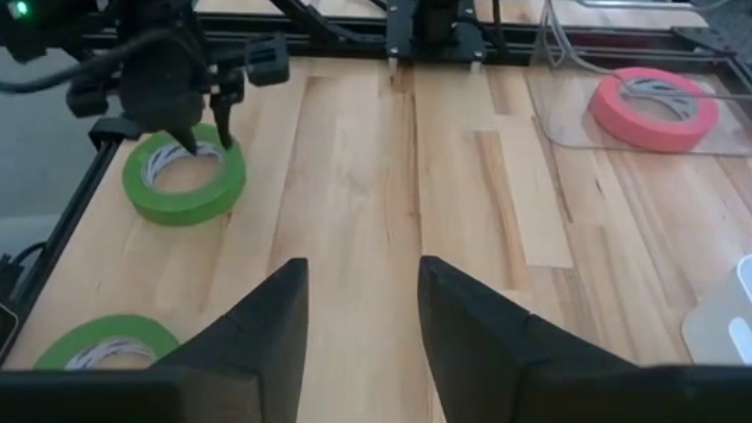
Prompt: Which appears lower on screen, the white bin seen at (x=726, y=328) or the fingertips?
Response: In the photo, the white bin seen at (x=726, y=328) appears lower than the fingertips.

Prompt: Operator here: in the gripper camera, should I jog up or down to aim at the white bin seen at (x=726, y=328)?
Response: Move down in the image.

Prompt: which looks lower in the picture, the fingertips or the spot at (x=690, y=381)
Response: In the picture, the spot at (x=690, y=381) appears lower than the fingertips.

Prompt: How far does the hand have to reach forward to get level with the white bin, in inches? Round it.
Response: The white bin: 7 inches.

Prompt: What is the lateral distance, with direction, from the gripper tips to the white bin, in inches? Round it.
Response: 11 inches to the right.

